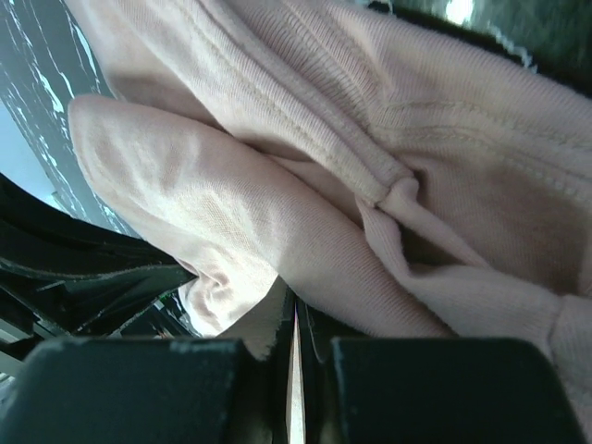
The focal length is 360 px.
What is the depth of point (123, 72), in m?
0.13
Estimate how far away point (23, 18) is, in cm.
24.5
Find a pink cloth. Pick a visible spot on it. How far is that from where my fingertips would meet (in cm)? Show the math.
Where the fingertips would meet: at (295, 273), depth ≈ 14.9 cm
Pink cloth: at (339, 148), depth ≈ 8.3 cm
Ahead = object depth − fingertip depth = 8.3 − 14.9 = -6.6 cm
Right of the fingertips ≈ 1.1 cm
Down from the fingertips ≈ -3.7 cm
Distance = √(ahead² + right² + down²) = √((-6.6)² + 1.1² + (-3.7)²) = 7.6 cm
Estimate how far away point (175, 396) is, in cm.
3.1
